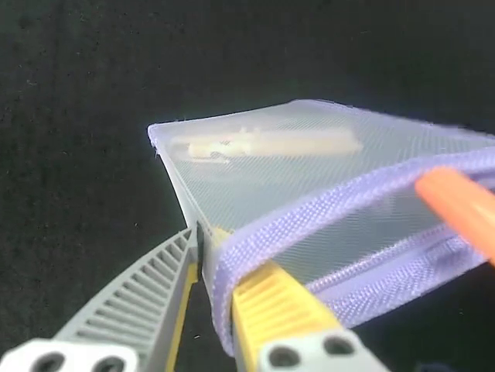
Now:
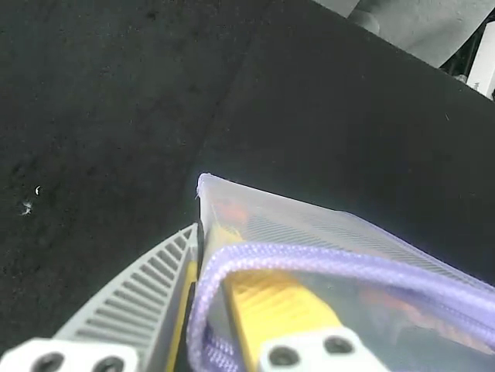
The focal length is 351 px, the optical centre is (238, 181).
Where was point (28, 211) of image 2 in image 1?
out of view
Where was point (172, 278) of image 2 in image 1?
on the gripper
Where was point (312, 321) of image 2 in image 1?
on the gripper
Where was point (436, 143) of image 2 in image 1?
out of view
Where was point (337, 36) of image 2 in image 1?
out of view
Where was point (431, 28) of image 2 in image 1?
out of view
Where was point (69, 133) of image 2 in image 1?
out of view
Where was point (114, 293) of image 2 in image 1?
on the gripper
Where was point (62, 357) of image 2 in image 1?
on the gripper
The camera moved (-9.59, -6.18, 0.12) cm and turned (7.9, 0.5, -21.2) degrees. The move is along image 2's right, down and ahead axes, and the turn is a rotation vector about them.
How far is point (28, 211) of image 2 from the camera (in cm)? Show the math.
Match in image 1: out of view, so can't triangulate
Depth ≈ 25.7 cm
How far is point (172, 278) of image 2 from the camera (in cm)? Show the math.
Match in image 1: it moves with the camera, so can't triangulate
Depth ≈ 10.4 cm
